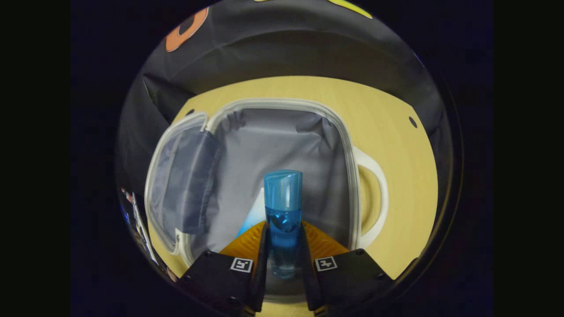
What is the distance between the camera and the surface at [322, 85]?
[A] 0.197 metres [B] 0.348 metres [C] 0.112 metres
[B] 0.348 metres
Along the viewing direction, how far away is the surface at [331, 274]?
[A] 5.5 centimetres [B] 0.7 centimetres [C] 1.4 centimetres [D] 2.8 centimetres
[A] 5.5 centimetres
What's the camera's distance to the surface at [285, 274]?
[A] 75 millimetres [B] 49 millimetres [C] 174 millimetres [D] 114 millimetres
[D] 114 millimetres
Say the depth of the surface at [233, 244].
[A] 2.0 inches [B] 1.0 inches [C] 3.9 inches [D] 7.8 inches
[C] 3.9 inches
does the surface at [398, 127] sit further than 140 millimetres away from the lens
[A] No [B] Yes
[B] Yes
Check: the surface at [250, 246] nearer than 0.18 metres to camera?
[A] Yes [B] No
[A] Yes
